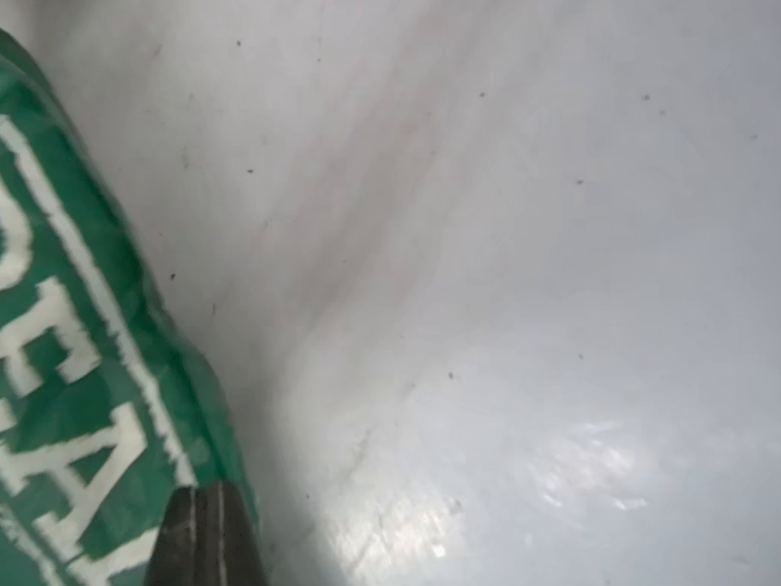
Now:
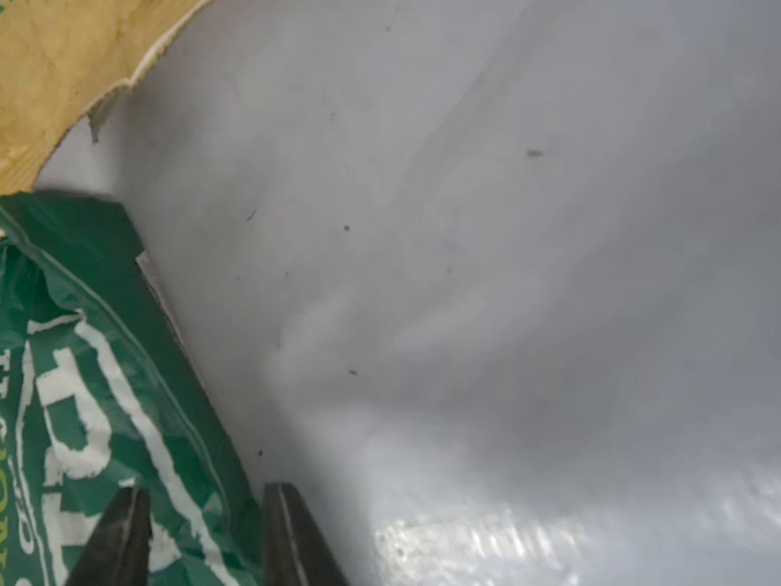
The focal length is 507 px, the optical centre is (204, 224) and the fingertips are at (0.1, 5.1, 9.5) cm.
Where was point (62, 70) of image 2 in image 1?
out of view
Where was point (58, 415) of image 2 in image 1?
out of view
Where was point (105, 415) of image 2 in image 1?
[25, 216]
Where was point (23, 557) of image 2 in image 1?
out of view
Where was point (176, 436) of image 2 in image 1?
[98, 230]
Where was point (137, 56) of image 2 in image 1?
out of view
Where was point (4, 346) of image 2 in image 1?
out of view
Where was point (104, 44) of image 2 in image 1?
out of view
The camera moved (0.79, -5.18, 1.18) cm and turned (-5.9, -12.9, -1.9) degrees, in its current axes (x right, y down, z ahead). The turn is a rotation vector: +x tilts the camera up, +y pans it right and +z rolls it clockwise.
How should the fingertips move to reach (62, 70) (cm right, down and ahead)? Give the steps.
Same point in image 1: out of view, so can't triangulate
Depth by eye ≈ 11.6 cm
Right of the camera ≈ -3.2 cm
Down from the camera ≈ -3.3 cm
Offset = (right, down, depth) - fingertips = (-3.2, -3.3, 11.6) - (0.1, 5.1, 9.5) = (-3.3, -8.4, 2.1) cm
Between the fingers? no
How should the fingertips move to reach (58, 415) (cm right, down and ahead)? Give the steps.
Same point in image 1: out of view, so can't triangulate
Depth by eye ≈ 11.7 cm
Right of the camera ≈ -3.4 cm
Down from the camera ≈ 4.1 cm
Offset = (right, down, depth) - fingertips = (-3.4, 4.1, 11.7) - (0.1, 5.1, 9.5) = (-3.5, -1.0, 2.2) cm
Between the fingers? no
